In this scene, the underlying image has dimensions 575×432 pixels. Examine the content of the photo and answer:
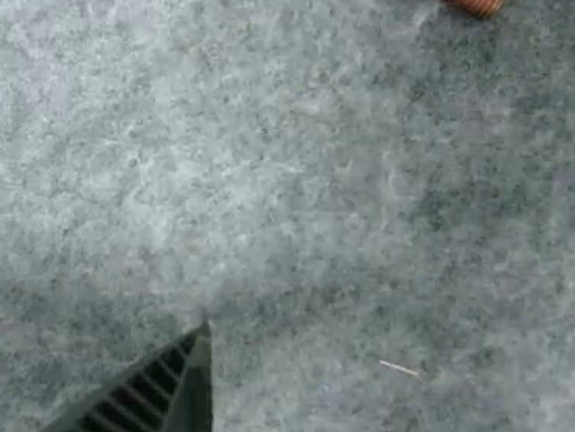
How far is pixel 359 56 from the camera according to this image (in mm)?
180

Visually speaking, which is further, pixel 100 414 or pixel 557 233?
pixel 557 233

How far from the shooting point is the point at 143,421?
10.5 centimetres

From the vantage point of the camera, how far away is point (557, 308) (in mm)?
170

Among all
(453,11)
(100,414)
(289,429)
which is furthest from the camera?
(453,11)

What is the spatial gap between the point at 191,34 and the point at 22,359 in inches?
3.52

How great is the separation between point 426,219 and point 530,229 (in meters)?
0.025

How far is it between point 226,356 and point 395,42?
0.090m

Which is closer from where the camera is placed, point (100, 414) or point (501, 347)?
point (100, 414)

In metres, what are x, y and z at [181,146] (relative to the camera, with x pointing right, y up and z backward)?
(-0.026, 0.017, -0.172)

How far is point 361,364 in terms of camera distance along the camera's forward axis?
6.48 inches

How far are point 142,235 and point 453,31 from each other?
0.309 ft

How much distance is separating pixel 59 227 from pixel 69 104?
3.1 centimetres

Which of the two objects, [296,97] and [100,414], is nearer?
[100,414]

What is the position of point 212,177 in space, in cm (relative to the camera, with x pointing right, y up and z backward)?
(-1.8, 0.9, -17.1)

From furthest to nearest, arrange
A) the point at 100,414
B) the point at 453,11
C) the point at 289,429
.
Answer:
1. the point at 453,11
2. the point at 289,429
3. the point at 100,414

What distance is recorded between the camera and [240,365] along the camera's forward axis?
0.162 metres

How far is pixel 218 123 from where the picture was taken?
17.4 centimetres

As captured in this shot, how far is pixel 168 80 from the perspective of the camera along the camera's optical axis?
0.175 metres

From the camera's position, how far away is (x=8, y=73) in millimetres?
173

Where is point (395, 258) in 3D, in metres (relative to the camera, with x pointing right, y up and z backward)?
(0.026, -0.010, -0.170)

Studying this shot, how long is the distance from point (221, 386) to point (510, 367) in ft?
0.223

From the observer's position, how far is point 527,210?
17.5 cm
